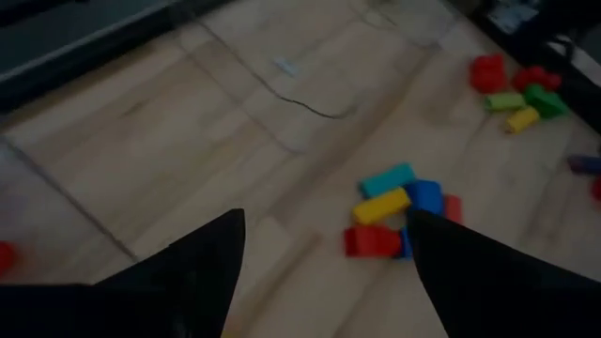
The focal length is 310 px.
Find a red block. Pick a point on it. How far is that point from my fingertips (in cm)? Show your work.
Where the fingertips would meet: pixel (331, 225), depth: about 11.0 cm
Red block: pixel (372, 240), depth: about 32.4 cm
Forward = object depth - fingertip depth = 32.4 - 11.0 = 21.4 cm
Right of the fingertips: about 6.4 cm
Down from the fingertips: about 5.4 cm
Total distance = sqrt(forward^2 + right^2 + down^2) = sqrt(21.4^2 + 6.4^2 + 5.4^2) = 23.0 cm
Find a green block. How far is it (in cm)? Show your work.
Pixel: (543, 99)
Opposite edges: (529, 85), (558, 115)
Apparent span = sqrt((558 - 529)^2 + (115 - 85)^2) = 42 px
Real span: about 6.7 cm
Depth = focal length * real span / apparent span = 310 * 6.7 / 42 = 49.5 cm
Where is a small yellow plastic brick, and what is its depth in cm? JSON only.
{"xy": [392, 201], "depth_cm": 36.5}
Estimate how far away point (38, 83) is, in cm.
30.7
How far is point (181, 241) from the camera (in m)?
0.08
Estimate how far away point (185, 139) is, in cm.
33.9
